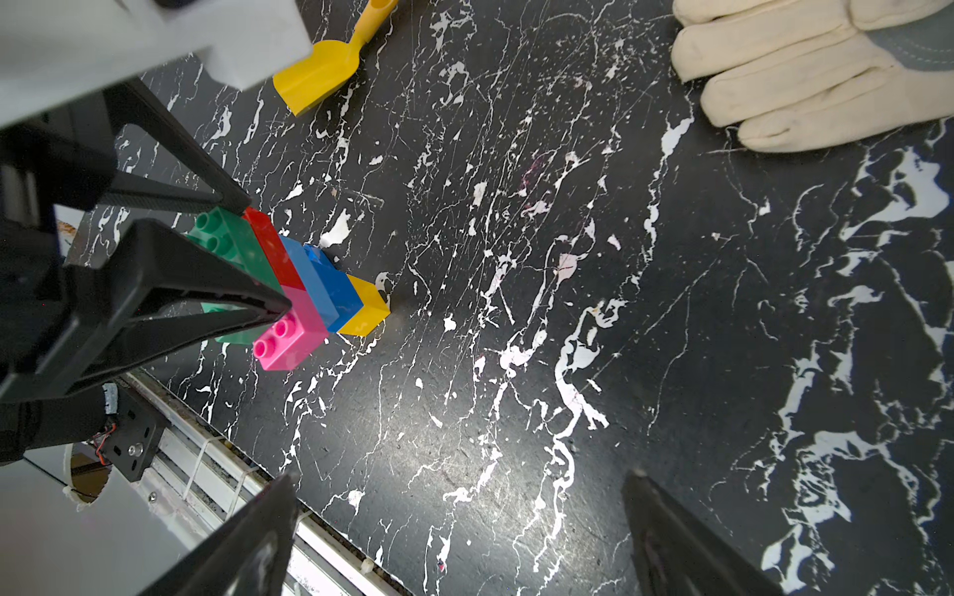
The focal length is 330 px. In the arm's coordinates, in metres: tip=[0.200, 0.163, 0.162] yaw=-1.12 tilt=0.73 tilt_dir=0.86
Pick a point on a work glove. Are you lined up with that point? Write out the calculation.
Work glove: pixel (823, 79)
Spot straight below the gripper: (540, 422)
Error right in the image ~ 0.176 m
Error up in the image ~ 0.191 m
Image right, in the arm's axes = (cos(yaw), sin(yaw)) = (cos(-1.12), sin(-1.12)) = (0.436, -0.900)
Image up, in the arm's axes = (-sin(yaw), cos(yaw)) = (0.900, 0.436)
Move = error right * image right + error up * image up = 0.176 * (0.436, -0.900) + 0.191 * (0.900, 0.436) = (0.249, -0.075) m
Target = tip + move = (0.200, 0.163) + (0.249, -0.075) = (0.449, 0.088) m
Length of the move = sqrt(0.249**2 + (-0.075)**2) = 0.260 m
Lined up (within 0.02 m)? 0.260 >= 0.02, so no
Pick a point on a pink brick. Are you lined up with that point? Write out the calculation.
Pink brick: pixel (293, 338)
Spot straight below the gripper: (540, 422)
Error right in the image ~ -0.109 m
Error up in the image ~ 0.047 m
Image right, in the arm's axes = (cos(yaw), sin(yaw)) = (cos(-1.12), sin(-1.12)) = (0.436, -0.900)
Image up, in the arm's axes = (-sin(yaw), cos(yaw)) = (0.900, 0.436)
Move = error right * image right + error up * image up = -0.109 * (0.436, -0.900) + 0.047 * (0.900, 0.436) = (-0.005, 0.119) m
Target = tip + move = (0.200, 0.163) + (-0.005, 0.119) = (0.195, 0.282) m
Length of the move = sqrt((-0.005)**2 + 0.119**2) = 0.119 m
Lined up (within 0.02 m)? 0.119 >= 0.02, so no
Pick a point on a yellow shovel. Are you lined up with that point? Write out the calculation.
Yellow shovel: pixel (316, 77)
Spot straight below the gripper: (540, 422)
Error right in the image ~ -0.207 m
Error up in the image ~ 0.306 m
Image right, in the arm's axes = (cos(yaw), sin(yaw)) = (cos(-1.12), sin(-1.12)) = (0.436, -0.900)
Image up, in the arm's axes = (-sin(yaw), cos(yaw)) = (0.900, 0.436)
Move = error right * image right + error up * image up = -0.207 * (0.436, -0.900) + 0.306 * (0.900, 0.436) = (0.185, 0.320) m
Target = tip + move = (0.200, 0.163) + (0.185, 0.320) = (0.385, 0.483) m
Length of the move = sqrt(0.185**2 + 0.320**2) = 0.370 m
Lined up (within 0.02 m)? 0.370 >= 0.02, so no
